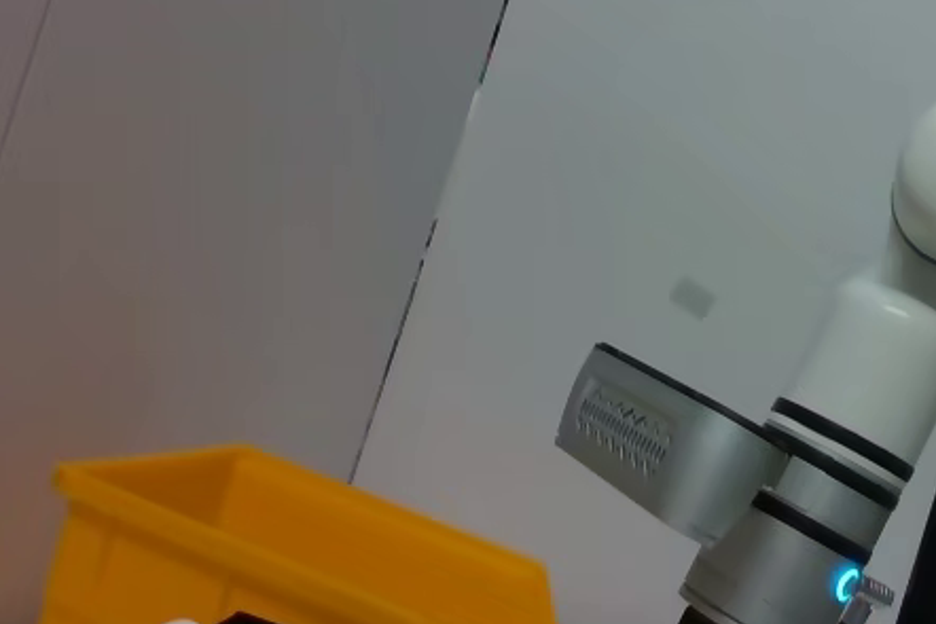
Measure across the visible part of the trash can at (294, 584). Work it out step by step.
True size ≈ 22.0 cm
Edge pixels: (47, 584), (549, 584)
Size in the image = 549 - 47 = 502 px
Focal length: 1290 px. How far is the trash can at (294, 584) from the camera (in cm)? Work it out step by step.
Distance = focal length · true size / size in the image = 1290 · 22.0 / 502 = 56.5 cm
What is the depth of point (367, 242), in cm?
86.4
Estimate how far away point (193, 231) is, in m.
0.691
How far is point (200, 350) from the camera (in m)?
0.725
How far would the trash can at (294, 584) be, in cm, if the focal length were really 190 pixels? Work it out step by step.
Distance = focal length · true size / size in the image = 190 · 22.0 / 502 = 8.3 cm
